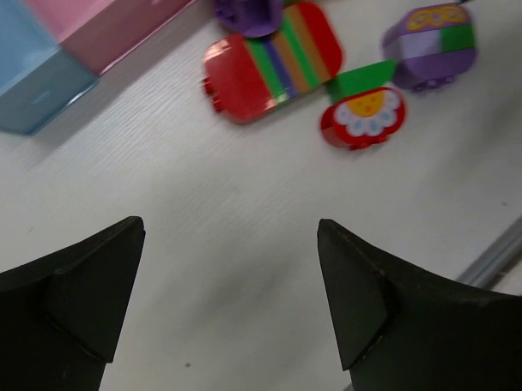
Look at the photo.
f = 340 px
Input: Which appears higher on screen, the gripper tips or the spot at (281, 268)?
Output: the gripper tips
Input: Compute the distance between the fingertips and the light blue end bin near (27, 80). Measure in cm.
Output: 16.1 cm
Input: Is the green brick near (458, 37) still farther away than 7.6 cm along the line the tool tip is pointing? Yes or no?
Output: yes
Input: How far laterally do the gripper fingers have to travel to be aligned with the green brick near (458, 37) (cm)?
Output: right: 18.1 cm
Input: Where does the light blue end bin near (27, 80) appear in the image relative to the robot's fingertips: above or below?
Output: above
